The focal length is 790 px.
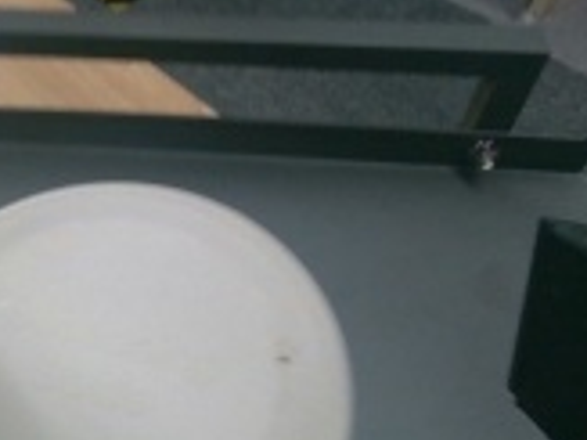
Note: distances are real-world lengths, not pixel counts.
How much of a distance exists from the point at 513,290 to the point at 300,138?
0.320 ft

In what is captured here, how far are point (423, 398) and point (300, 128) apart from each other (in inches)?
4.50

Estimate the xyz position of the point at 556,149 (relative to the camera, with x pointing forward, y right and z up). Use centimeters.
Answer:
(34.1, 10.0, 2.8)

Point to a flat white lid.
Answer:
[109,398]

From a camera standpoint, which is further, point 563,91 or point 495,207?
point 563,91

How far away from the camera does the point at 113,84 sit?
1.842ft

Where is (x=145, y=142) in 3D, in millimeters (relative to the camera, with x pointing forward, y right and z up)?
(329, -63, 33)

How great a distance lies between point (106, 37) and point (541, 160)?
193 mm

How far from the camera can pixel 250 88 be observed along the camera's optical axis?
1.558 meters

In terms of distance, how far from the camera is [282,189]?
0.329 metres

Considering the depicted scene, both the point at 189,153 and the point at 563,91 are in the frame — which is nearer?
the point at 189,153

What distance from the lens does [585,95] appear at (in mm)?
1598

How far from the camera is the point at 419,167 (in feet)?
1.127

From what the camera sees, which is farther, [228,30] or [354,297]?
[228,30]

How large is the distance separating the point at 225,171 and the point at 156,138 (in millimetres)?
32

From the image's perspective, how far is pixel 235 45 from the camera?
36.1 centimetres

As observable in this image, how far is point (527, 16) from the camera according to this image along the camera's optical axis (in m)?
1.755

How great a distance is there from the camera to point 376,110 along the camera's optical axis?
1.555 m
